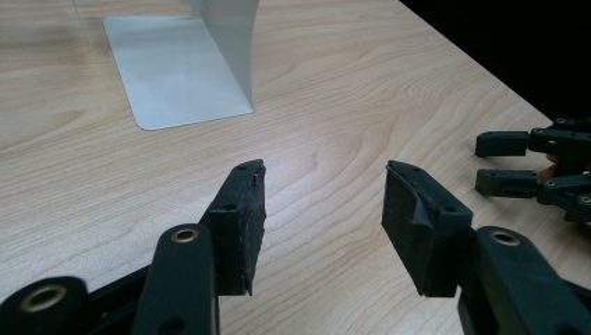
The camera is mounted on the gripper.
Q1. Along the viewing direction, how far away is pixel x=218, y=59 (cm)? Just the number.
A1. 26.5

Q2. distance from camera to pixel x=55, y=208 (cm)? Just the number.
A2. 15.9

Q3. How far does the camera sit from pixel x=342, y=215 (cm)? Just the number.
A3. 20.4

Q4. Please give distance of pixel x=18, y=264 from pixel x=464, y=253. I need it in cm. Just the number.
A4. 18.5

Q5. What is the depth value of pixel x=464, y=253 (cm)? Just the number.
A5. 7.2

